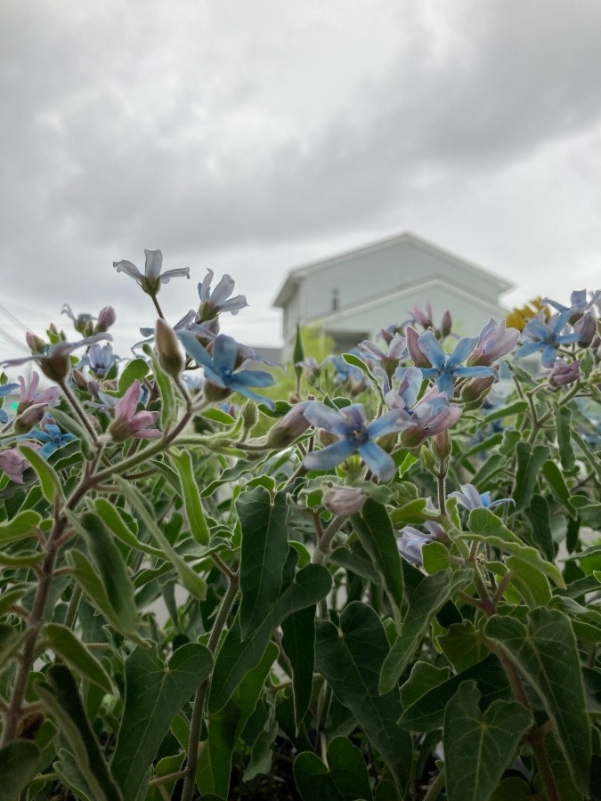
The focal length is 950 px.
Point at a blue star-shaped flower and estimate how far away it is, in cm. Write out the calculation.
Position in the image: (353, 437)
Edge pixels: (304, 416), (392, 457)
Size in the image = √((392 − 304)² + (457 − 416)²) = 97 px
Real size ≈ 2.8 cm
Depth = focal length × real size / size in the image = 950 × 2.8 / 97 = 27.4 cm
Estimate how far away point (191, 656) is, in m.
0.299
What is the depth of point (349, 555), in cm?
30.4
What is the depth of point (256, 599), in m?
0.284
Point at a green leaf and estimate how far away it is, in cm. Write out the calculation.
Position in the image: (361, 683)
Edge pixels: (341, 614), (405, 792)
Size in the image = √((405 − 341)² + (792 − 614)²) = 189 px
Real size ≈ 6.2 cm
Depth = focal length × real size / size in the image = 950 × 6.2 / 189 = 31.2 cm
